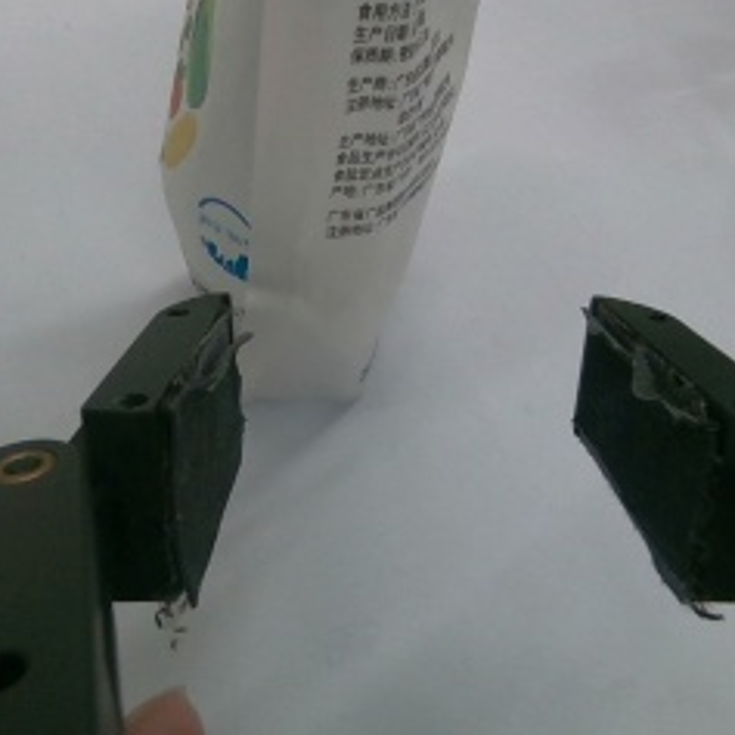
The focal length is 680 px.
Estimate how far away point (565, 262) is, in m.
0.214
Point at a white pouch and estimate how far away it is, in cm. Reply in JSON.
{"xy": [317, 79], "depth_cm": 9.8}
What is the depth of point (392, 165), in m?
0.114
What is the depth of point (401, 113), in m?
0.107
